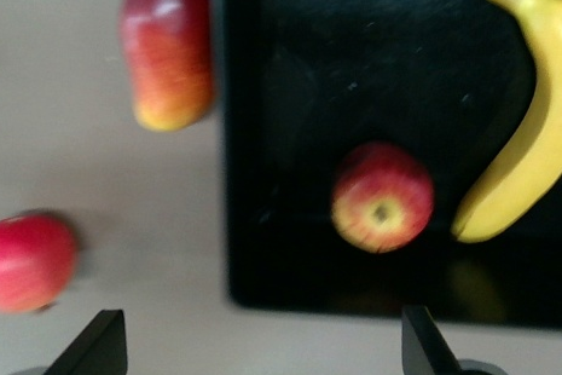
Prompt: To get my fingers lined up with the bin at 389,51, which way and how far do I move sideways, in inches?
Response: Around 3.0 in right.

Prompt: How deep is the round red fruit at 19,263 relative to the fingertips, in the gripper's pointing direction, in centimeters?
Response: 19.1 cm.

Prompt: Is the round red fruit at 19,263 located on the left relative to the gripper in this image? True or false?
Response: true

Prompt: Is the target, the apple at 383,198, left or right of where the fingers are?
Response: From what I can see, right.

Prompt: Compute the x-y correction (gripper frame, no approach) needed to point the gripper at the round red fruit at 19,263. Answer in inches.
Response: Shift 8.0 in left and 1.9 in down.

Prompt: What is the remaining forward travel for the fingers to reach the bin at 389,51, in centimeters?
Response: 17.6 cm more.

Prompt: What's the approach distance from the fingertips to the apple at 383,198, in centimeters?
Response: 14.3 cm ahead.

